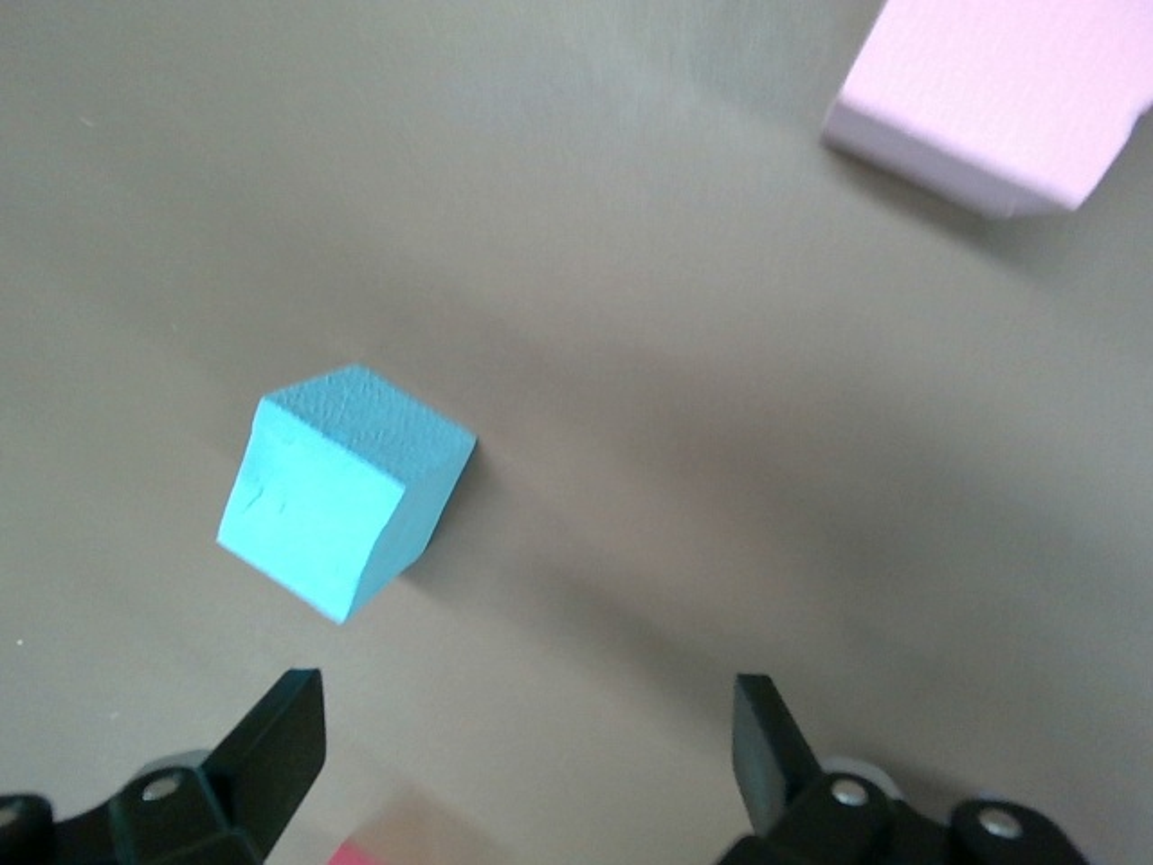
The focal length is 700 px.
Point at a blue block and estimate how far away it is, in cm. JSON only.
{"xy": [350, 469], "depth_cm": 23.3}
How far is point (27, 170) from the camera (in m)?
0.304
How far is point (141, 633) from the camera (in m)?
0.368
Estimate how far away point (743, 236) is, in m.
0.235
